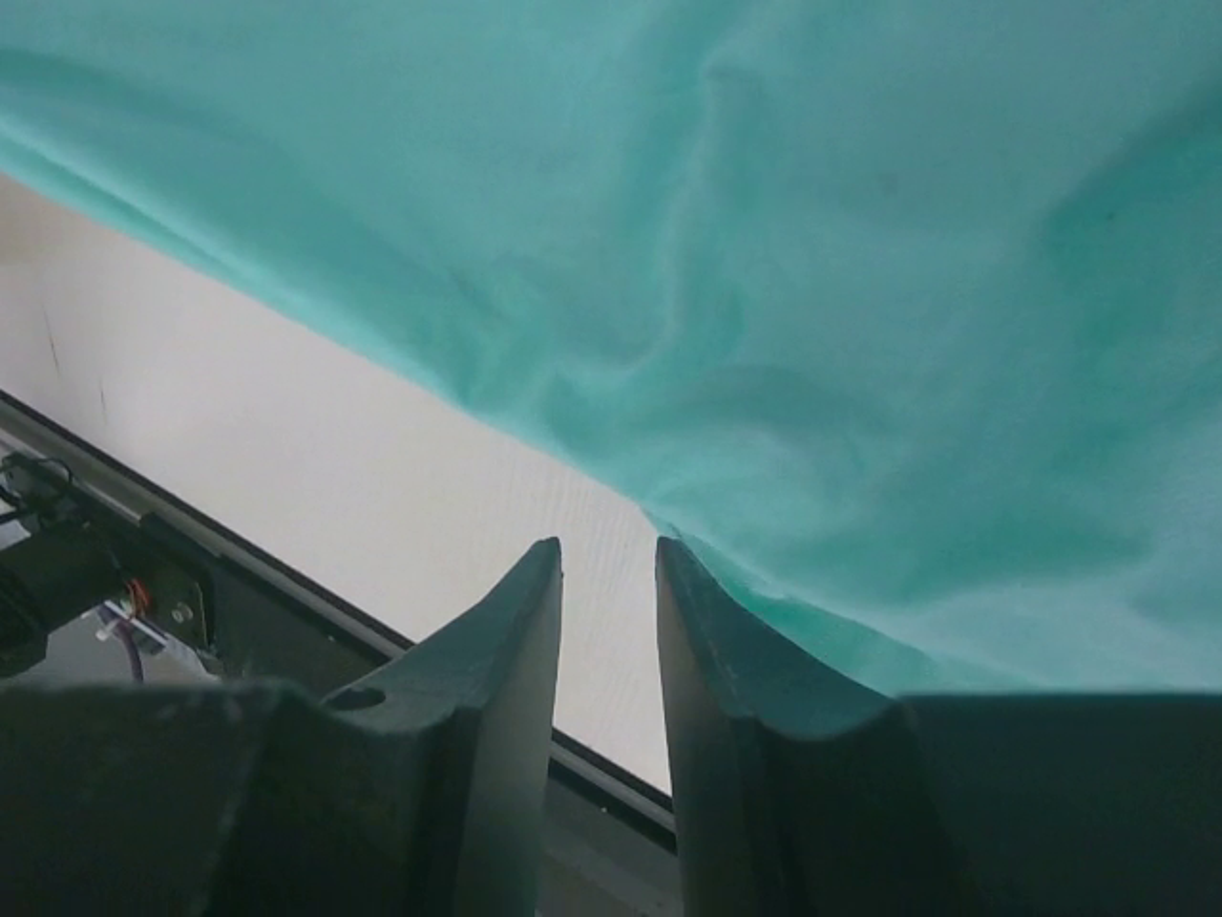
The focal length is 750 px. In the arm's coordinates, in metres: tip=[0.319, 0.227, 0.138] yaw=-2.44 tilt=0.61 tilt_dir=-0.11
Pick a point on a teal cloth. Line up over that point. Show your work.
Teal cloth: at (764, 249)
Spot straight below the gripper: (762, 382)
Gap right in the picture ≈ -0.002 m
Gap up in the picture ≈ 0.042 m
Picture right, in the arm's axes = (cos(yaw), sin(yaw)) = (cos(-2.44), sin(-2.44)) = (-0.764, -0.645)
Picture up, in the arm's axes = (-sin(yaw), cos(yaw)) = (0.645, -0.764)
Move = gap right × picture right + gap up × picture up = -0.002 × (-0.764, -0.645) + 0.042 × (0.645, -0.764) = (0.029, -0.031) m
Goal = tip + move = (0.319, 0.227) + (0.029, -0.031) = (0.348, 0.196) m
Length of the move = √(0.029² + (-0.031)²) = 0.042 m
Lined up before moving (within 0.02 m)? 0.042 ≥ 0.02, so no
